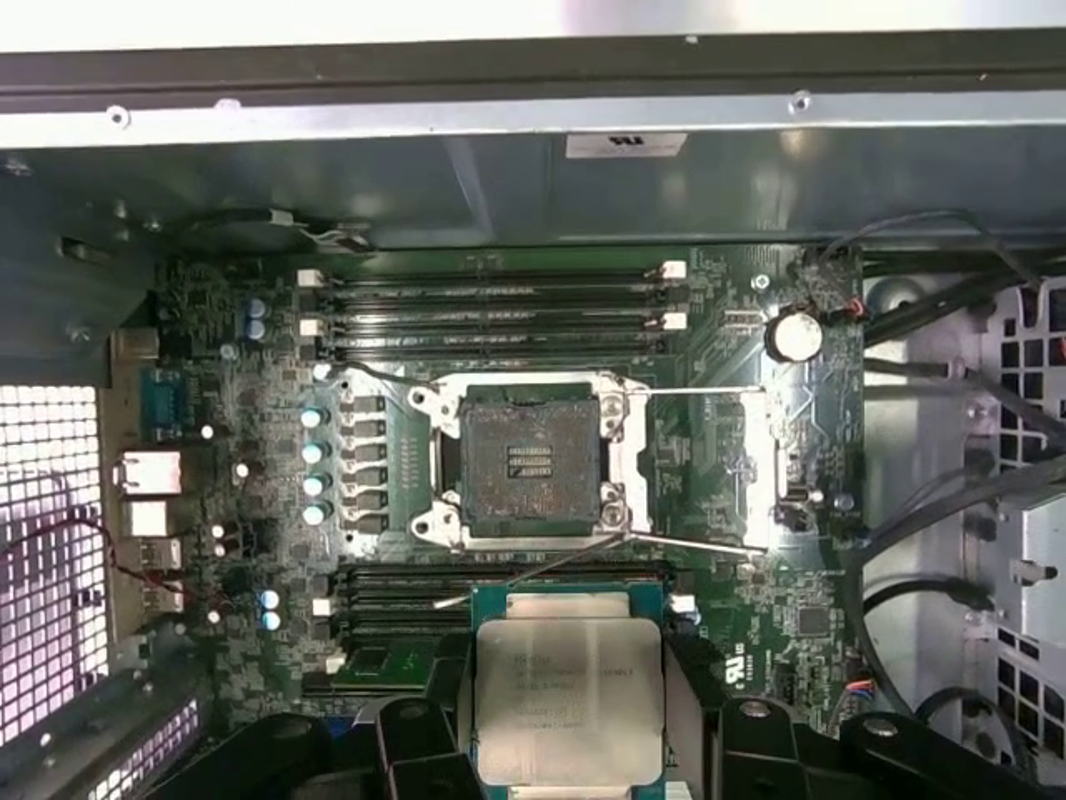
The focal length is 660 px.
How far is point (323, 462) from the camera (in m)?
0.28
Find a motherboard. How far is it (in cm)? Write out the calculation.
Location: (408, 425)
Endpoints: (185, 487), (860, 487)
Span in the image = 860 - 185 = 675 px
True span ≈ 28.4 cm
Distance = focal length × true span / span in the image = 660 × 28.4 / 675 = 27.8 cm
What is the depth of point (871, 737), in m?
0.10
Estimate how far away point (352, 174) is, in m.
0.19
